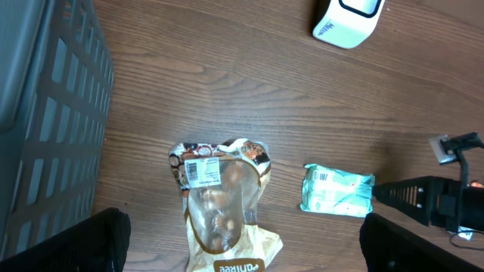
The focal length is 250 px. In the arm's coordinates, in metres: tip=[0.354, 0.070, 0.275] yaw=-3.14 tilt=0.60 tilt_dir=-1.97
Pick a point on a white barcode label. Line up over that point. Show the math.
White barcode label: at (202, 168)
Going straight down, the gripper lands at: (194, 177)
Gap right in the picture ~ 0.010 m
Gap up in the picture ~ 0.012 m
Picture right, in the arm's axes = (cos(yaw), sin(yaw)) = (cos(-3.14), sin(-3.14)) = (-1.000, -0.002)
Picture up, in the arm's axes = (-sin(yaw), cos(yaw)) = (0.002, -1.000)
Move = gap right * picture right + gap up * picture up = 0.010 * (-1.000, -0.002) + 0.012 * (0.002, -1.000) = (-0.010, -0.012) m
Goal = tip + move = (0.354, 0.070) + (-0.010, -0.012) = (0.344, 0.058) m
Length of the move = sqrt((-0.010)**2 + (-0.012)**2) = 0.016 m
Lined up already (within 0.02 m)? 0.016 < 0.02, so yes
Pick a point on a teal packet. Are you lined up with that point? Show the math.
Teal packet: at (336, 190)
Going straight down, the gripper lands at: (194, 177)
Gap right in the picture ~ 0.226 m
Gap up in the picture ~ -0.022 m
Picture right, in the arm's axes = (cos(yaw), sin(yaw)) = (cos(-3.14), sin(-3.14)) = (-1.000, -0.002)
Picture up, in the arm's axes = (-sin(yaw), cos(yaw)) = (0.002, -1.000)
Move = gap right * picture right + gap up * picture up = 0.226 * (-1.000, -0.002) + (-0.022) * (0.002, -1.000) = (-0.226, 0.022) m
Goal = tip + move = (0.354, 0.070) + (-0.226, 0.022) = (0.128, 0.092) m
Length of the move = sqrt((-0.226)**2 + 0.022**2) = 0.227 m
Lined up (within 0.02 m)? 0.227 >= 0.02, so no
